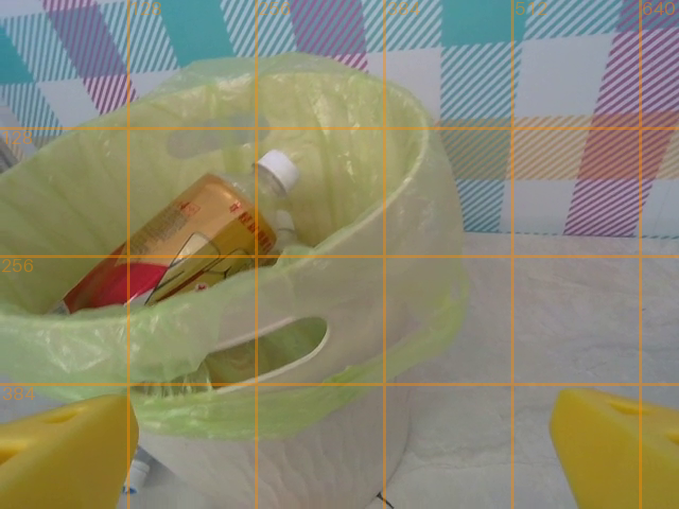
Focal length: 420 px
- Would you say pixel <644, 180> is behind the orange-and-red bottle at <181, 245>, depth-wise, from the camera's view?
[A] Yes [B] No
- [A]
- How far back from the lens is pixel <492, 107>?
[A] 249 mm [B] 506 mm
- [B]
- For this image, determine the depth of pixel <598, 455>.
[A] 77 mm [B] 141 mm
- [A]
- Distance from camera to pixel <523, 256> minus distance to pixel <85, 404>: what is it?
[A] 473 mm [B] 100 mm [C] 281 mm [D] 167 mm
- [A]
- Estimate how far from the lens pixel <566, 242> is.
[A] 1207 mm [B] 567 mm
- [B]
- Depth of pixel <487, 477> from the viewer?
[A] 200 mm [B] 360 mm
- [B]
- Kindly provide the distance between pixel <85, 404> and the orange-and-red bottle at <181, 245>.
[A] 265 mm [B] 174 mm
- [B]
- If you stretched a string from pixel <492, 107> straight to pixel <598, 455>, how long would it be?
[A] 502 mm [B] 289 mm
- [A]
